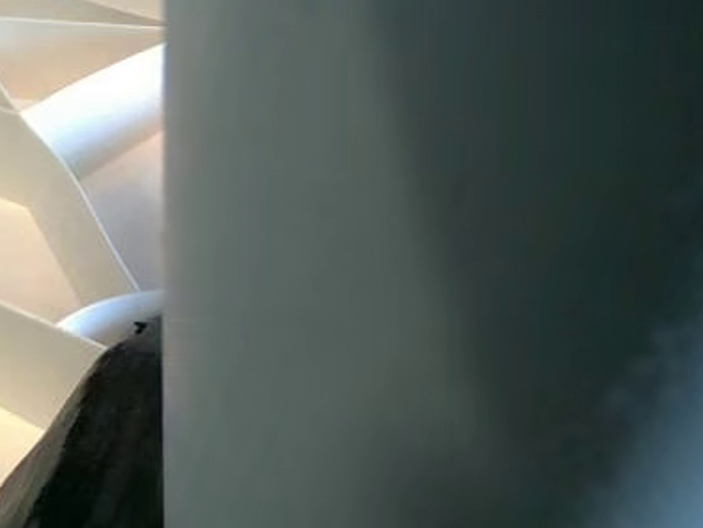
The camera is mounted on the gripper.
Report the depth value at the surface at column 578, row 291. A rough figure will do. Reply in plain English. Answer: About 5 centimetres.
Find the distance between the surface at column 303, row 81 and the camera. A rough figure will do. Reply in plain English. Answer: Close to 5 centimetres.
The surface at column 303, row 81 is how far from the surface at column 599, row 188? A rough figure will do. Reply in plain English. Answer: I get 2 centimetres.
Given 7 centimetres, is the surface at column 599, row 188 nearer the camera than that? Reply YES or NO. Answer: YES
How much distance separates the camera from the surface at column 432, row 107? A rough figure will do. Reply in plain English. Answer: Estimated at 5 centimetres.
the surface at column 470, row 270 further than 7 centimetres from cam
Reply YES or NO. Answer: NO
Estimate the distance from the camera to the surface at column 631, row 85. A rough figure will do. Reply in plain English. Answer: Roughly 4 centimetres from the viewpoint.
